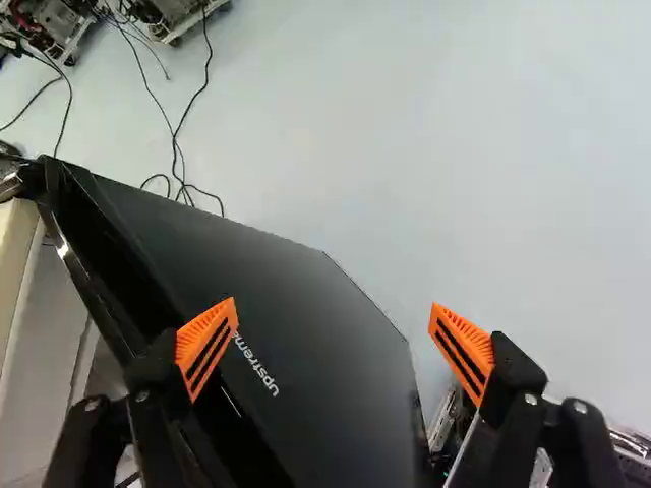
The depth gap between the spot at [190, 357] and the farther spot at [191, 114] is 107.0 cm.
Out of the spot at [431, 125] and the spot at [116, 161], closest to the camera is the spot at [431, 125].
The vector from the spot at [190, 357] to the spot at [116, 161] has a length of 170.6 cm.
The z-distance from the camera to the spot at [452, 63] is 90.6 cm.
The distance from the spot at [545, 148] to the spot at [191, 114] is 150.9 cm.
From where the picture was taken, the spot at [501, 103] is about 85.1 cm away.
